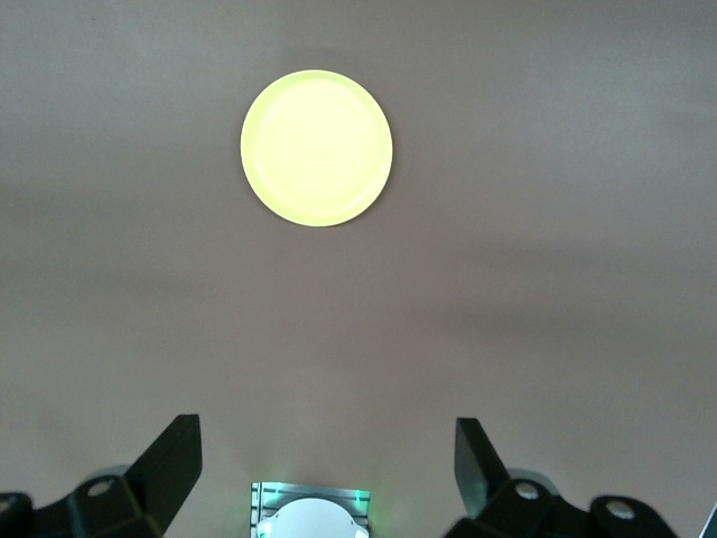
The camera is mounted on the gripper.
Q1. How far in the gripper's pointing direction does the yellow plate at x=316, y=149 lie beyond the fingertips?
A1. Approximately 399 mm

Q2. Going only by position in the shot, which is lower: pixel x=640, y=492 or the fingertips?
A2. Pixel x=640, y=492

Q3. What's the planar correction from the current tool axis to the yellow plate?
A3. Left by 41 mm; up by 166 mm

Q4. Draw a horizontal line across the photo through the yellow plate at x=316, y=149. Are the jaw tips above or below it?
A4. Below

